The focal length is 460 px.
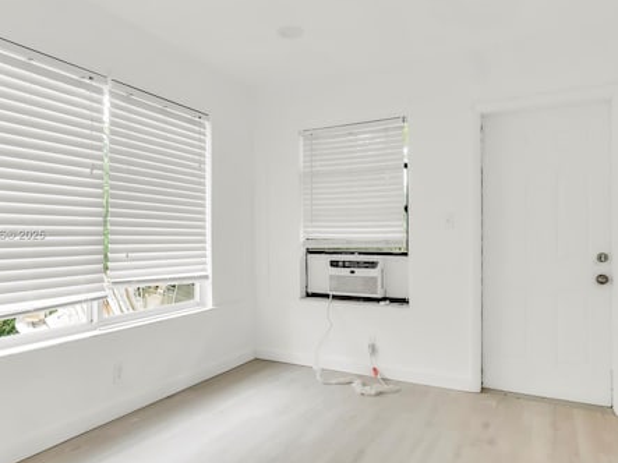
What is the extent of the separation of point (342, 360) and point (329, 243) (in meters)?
1.02

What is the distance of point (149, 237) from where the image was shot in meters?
3.23

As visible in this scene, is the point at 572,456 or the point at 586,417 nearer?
the point at 572,456

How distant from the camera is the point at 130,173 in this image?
3074 mm

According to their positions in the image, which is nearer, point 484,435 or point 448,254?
point 484,435

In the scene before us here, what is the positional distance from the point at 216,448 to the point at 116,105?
2.21 m

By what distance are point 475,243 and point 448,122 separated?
95cm

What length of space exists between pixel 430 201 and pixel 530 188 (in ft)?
2.34

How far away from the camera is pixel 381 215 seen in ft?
12.5

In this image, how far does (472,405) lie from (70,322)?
268 cm

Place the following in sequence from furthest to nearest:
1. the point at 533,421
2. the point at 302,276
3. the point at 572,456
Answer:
the point at 302,276 → the point at 533,421 → the point at 572,456

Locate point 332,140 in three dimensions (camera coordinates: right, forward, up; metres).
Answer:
(0.21, 4.05, 0.81)

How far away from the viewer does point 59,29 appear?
8.61 feet

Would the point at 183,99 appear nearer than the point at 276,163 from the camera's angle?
Yes

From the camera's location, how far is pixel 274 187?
168 inches

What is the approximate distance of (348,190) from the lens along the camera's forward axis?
397cm

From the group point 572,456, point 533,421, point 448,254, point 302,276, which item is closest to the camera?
point 572,456

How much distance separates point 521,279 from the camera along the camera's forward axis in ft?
10.9

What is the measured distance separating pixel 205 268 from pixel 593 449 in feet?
9.45

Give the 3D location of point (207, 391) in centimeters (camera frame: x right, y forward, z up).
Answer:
(-76, 340, -120)

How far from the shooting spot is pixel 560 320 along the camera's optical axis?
3190 millimetres

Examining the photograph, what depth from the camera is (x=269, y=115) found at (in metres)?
4.28

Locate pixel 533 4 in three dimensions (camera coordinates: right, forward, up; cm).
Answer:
(136, 275, 137)
